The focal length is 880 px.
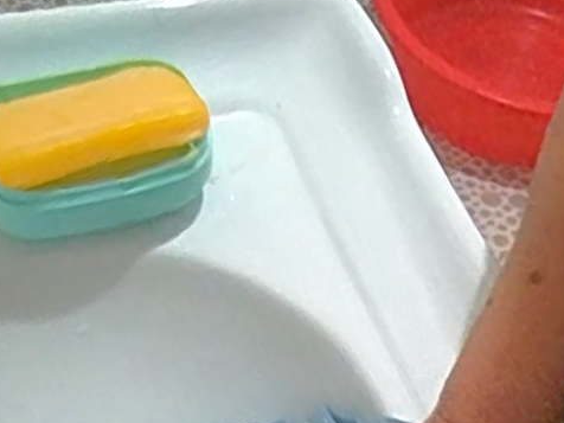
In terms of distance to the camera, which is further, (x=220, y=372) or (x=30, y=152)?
(x=220, y=372)

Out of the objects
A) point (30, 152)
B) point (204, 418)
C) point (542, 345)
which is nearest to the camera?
point (542, 345)

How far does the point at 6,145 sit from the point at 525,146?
3.894 feet

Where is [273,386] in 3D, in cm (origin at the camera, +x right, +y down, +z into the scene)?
(-0.5, 9.8, 48.7)

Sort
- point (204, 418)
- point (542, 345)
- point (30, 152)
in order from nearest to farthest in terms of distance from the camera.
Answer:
1. point (542, 345)
2. point (30, 152)
3. point (204, 418)

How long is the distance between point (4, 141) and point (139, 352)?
0.14 metres

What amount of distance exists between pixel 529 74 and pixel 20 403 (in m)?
1.40

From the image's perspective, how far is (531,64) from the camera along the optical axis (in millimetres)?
1671

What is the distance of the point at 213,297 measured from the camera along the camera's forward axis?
482 millimetres

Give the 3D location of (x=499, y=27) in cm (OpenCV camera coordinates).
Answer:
(38.4, -32.3, 163.3)

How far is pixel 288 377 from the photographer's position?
49.0cm

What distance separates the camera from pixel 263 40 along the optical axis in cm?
52.2

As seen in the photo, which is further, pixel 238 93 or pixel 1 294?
pixel 238 93

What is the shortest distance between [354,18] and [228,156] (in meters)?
0.11

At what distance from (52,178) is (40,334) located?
0.09 meters

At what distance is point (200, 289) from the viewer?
479 mm

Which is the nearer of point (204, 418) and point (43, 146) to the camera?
point (43, 146)

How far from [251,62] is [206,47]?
0.089 ft

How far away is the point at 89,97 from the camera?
44.2 cm

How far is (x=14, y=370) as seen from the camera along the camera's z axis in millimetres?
441

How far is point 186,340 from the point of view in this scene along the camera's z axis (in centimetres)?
47.8

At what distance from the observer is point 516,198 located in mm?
1421

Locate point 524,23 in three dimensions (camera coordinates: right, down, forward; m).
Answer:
(0.433, -0.335, 1.657)
